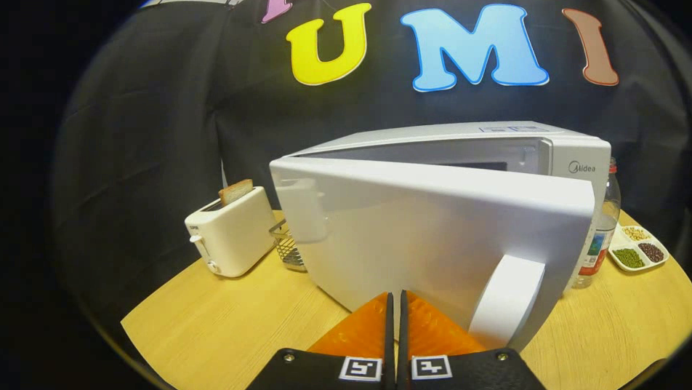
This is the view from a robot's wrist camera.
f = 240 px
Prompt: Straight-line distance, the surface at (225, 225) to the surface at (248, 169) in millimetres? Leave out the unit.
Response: 514

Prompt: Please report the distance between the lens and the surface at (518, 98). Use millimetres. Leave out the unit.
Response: 406

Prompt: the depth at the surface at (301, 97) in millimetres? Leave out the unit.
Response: 697

